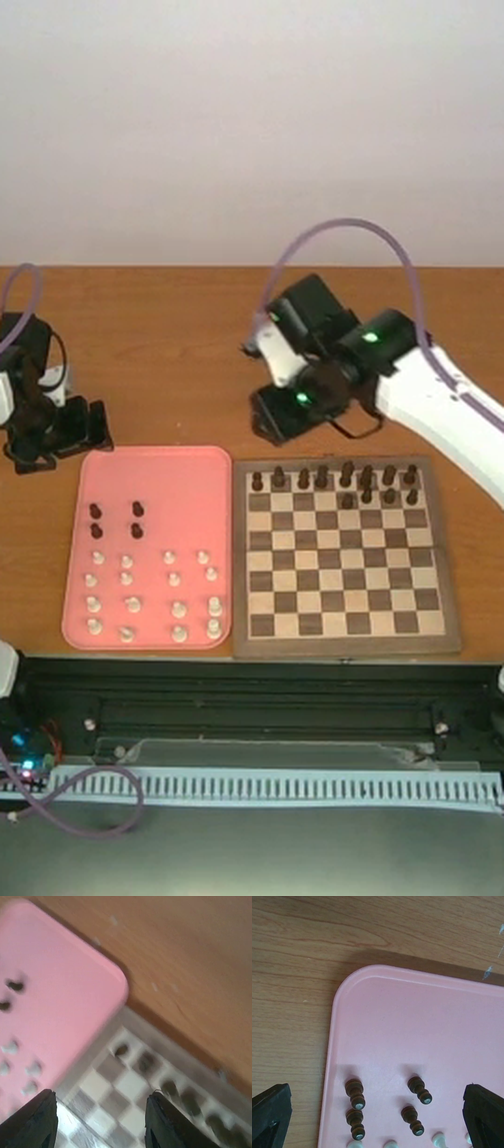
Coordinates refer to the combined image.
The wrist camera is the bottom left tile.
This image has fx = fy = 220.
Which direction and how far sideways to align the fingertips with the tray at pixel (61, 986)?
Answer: 5.9 centimetres to the left
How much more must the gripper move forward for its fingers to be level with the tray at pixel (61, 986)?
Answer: 22.3 centimetres
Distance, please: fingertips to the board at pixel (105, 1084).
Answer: 17.1 centimetres
